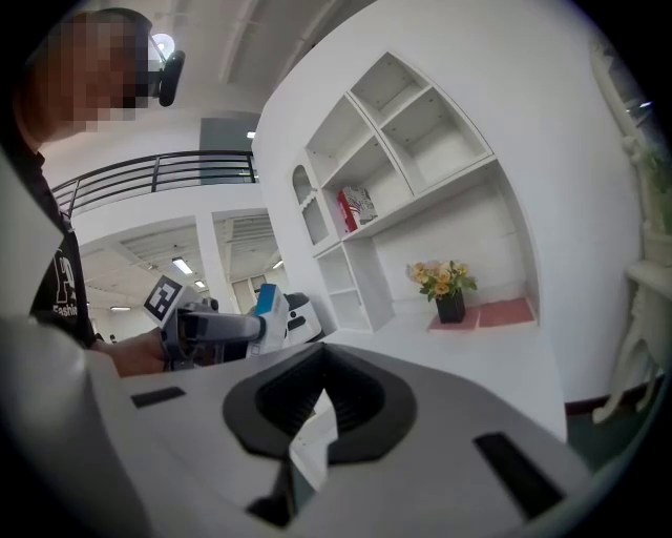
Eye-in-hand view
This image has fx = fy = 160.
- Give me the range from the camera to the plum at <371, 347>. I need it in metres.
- I can't tell, because I don't see any plum.
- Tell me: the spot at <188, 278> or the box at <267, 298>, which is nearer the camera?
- the box at <267, 298>
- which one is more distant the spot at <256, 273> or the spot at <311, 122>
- the spot at <256, 273>
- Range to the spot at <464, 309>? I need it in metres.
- around 0.54 meters
